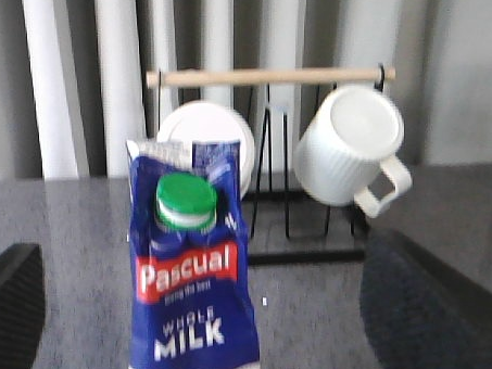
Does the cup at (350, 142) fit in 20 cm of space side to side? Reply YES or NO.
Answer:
YES
